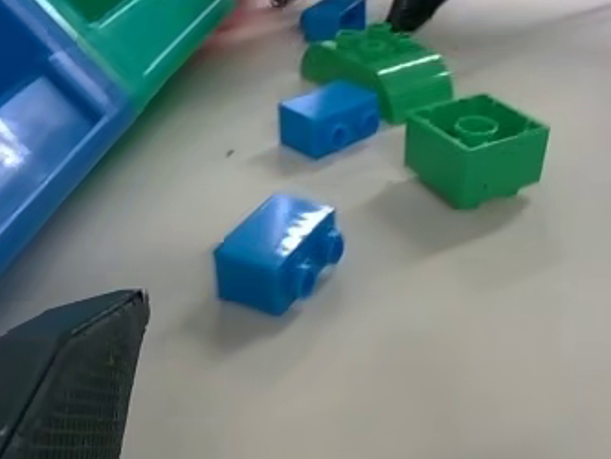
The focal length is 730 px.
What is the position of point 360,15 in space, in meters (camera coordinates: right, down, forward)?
(0.027, -0.103, 0.353)

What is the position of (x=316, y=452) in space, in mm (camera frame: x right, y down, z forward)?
(2, 46, 145)

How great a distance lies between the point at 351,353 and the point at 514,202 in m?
0.088

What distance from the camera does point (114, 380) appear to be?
3.51 inches

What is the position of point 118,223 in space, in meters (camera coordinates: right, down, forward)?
(-0.057, -0.002, 0.224)

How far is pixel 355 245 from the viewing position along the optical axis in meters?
0.212

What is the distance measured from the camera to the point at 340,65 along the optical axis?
296mm

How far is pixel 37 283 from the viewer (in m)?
0.199

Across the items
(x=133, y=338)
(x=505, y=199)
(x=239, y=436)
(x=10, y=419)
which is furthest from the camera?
(x=505, y=199)

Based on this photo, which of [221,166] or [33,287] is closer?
[33,287]

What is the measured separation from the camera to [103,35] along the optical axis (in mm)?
234

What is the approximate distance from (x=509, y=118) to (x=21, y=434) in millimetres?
201

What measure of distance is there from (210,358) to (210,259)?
0.136ft

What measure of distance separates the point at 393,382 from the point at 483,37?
235mm

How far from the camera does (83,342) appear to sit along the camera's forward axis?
3.12 inches

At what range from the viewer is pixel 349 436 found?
0.148 meters

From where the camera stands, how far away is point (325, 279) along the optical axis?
198mm

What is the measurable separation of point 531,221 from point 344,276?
0.208ft

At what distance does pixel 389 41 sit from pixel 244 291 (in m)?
0.156

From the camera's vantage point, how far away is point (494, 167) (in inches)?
8.63

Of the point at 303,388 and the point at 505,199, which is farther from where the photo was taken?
the point at 505,199

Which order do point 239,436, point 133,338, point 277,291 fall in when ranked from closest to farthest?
point 133,338, point 239,436, point 277,291
